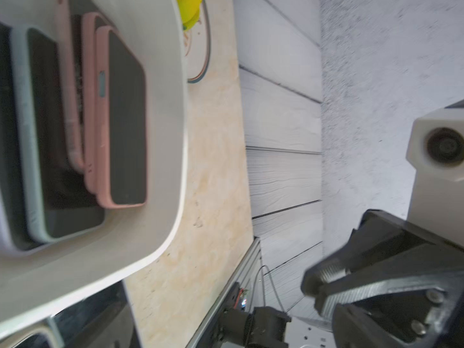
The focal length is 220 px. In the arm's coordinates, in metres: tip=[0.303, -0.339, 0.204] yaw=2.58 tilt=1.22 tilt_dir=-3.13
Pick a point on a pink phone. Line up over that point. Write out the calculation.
Pink phone: at (120, 104)
Going straight down, the gripper lands at: (39, 268)
Offset right in the picture ~ 0.045 m
Offset up in the picture ~ 0.126 m
Picture right, in the arm's axes = (cos(yaw), sin(yaw)) = (cos(2.58), sin(2.58)) = (-0.846, 0.533)
Picture up, in the arm's axes = (-sin(yaw), cos(yaw)) = (-0.533, -0.846)
Move = offset right * picture right + offset up * picture up = 0.045 * (-0.846, 0.533) + 0.126 * (-0.533, -0.846) = (-0.105, -0.083) m
New position = tip + move = (0.303, -0.339) + (-0.105, -0.083) = (0.198, -0.422) m
Distance to move = sqrt((-0.105)**2 + (-0.083)**2) = 0.134 m
Lined up before the move (within 0.02 m)? 0.134 >= 0.02, so no
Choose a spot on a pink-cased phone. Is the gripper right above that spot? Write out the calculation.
Pink-cased phone: at (92, 20)
Going straight down, the gripper lands at: (39, 268)
Offset right in the picture ~ 0.015 m
Offset up in the picture ~ 0.177 m
Picture right, in the arm's axes = (cos(yaw), sin(yaw)) = (cos(2.58), sin(2.58)) = (-0.846, 0.533)
Picture up, in the arm's axes = (-sin(yaw), cos(yaw)) = (-0.533, -0.846)
Move = offset right * picture right + offset up * picture up = 0.015 * (-0.846, 0.533) + 0.177 * (-0.533, -0.846) = (-0.107, -0.142) m
New position = tip + move = (0.303, -0.339) + (-0.107, -0.142) = (0.196, -0.481) m
Distance to move = sqrt((-0.107)**2 + (-0.142)**2) = 0.178 m
Lined up (within 0.02 m)? 0.178 >= 0.02, so no
